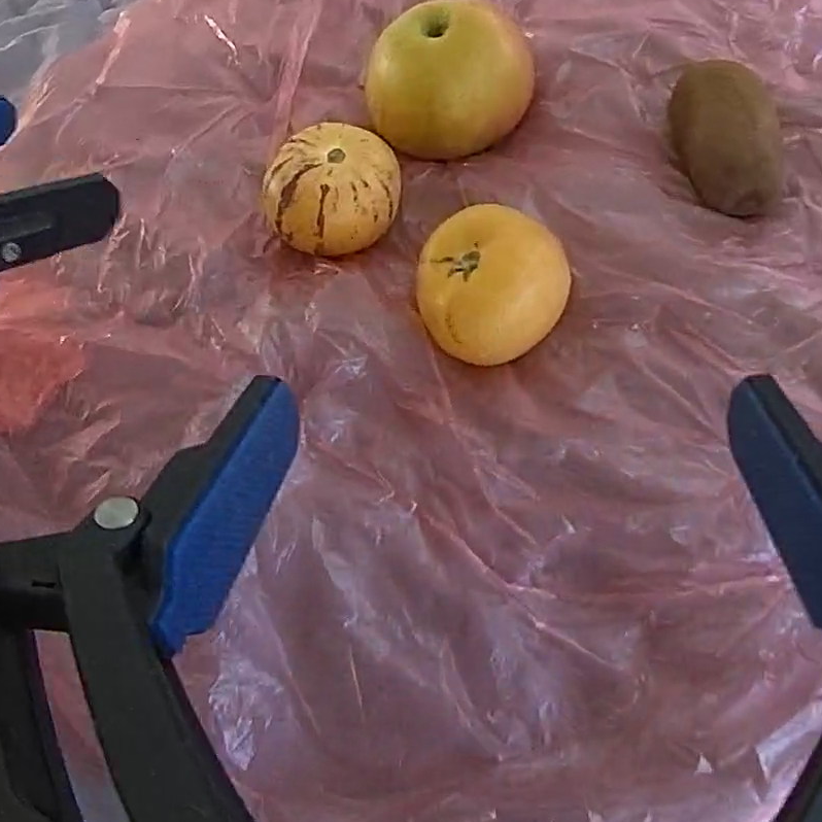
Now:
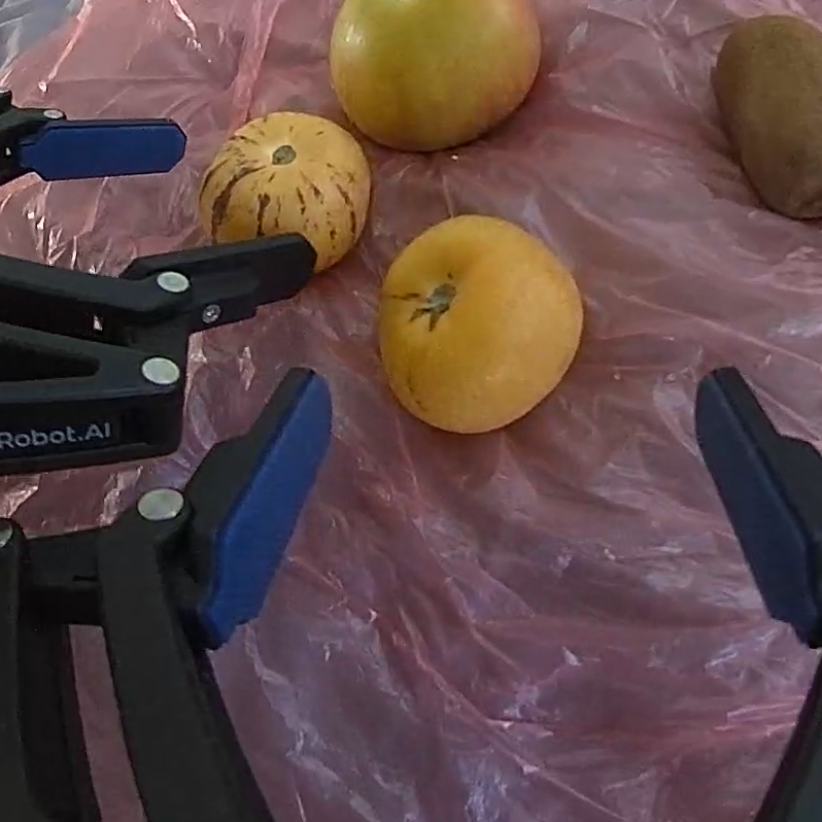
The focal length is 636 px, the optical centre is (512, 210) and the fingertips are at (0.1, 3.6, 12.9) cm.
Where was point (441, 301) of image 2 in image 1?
[470, 263]
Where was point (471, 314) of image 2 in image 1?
[492, 273]
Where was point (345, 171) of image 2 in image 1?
[386, 170]
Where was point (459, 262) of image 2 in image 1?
[482, 235]
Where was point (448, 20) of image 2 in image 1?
[467, 56]
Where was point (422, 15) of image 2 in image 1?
[447, 52]
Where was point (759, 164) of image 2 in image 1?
[703, 174]
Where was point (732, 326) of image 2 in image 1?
[681, 289]
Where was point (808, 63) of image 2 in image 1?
[742, 99]
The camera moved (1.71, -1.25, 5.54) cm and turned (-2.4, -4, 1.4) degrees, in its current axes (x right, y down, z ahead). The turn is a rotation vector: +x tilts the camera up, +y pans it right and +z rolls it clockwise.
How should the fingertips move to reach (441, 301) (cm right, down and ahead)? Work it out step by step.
Match in image 1: (470, 263)
Lens distortion: small
Without the rotation = (470, 263) rotated by (2.4, 4, -1.4) degrees = (515, 237)
Shift in x = 515 - 441 = 74 px
Pixels from centre = 515 - 512 = 3 px
Depth = (focal length · move right - pixels from centre · move ahead) / shift = (636 · 1.71 - 3 · 5.54) / 74 = (1087.56 - 16.62) / 74 = 1070.94 / 74 = 14.5 cm
Right of the camera = (x - centre x) · depth / focal length = (441 - 512) · 14.5 / 636 = -1.6 cm
Down from the camera = (y - centre y) · depth / focal length = (301 - 210) · 14.5 / 636 = 2.1 cm
Offset = (right, down, depth) - fingertips = (-1.6, 2.1, 14.5) - (0.1, 3.6, 12.9) = (-1.7, -1.5, 1.6) cm
If I closed now, would that point be between the fingertips? no
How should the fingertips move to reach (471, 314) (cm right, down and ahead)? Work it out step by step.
Match in image 1: (492, 273)
Lens distortion: small
Without the rotation = (492, 273) rotated by (2.4, 4, -1.4) degrees = (538, 246)
Shift in y = 246 - 314 = -68 px
Pixels from centre = 246 - 210 = 36 px
Depth = (focal length · move down - pixels from centre · move ahead) / shift = (636 · (-1.25) - 36 · 5.54) / (-68) = (-795 - 199.44) / (-68) = -994.44 / (-68) = 14.6 cm
Right of the camera = (x - centre x) · depth / focal length = (471 - 512) · 14.6 / 636 = -0.9 cm
Down from the camera = (y - centre y) · depth / focal length = (314 - 210) · 14.6 / 636 = 2.4 cm
Offset = (right, down, depth) - fingertips = (-0.9, 2.4, 14.6) - (0.1, 3.6, 12.9) = (-1.0, -1.2, 1.7) cm
If I closed now, would that point be between the fingertips? no
